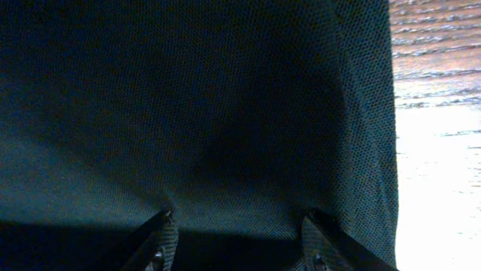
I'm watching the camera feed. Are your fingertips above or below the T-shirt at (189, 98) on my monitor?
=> In the picture, the fingertips are below the T-shirt at (189, 98).
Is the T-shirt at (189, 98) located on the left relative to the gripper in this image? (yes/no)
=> Yes.
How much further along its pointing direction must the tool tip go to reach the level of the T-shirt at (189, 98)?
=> Around 0.4 in to go.
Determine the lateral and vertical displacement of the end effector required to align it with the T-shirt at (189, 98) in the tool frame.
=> It's 0.7 in left and 1.9 in up.
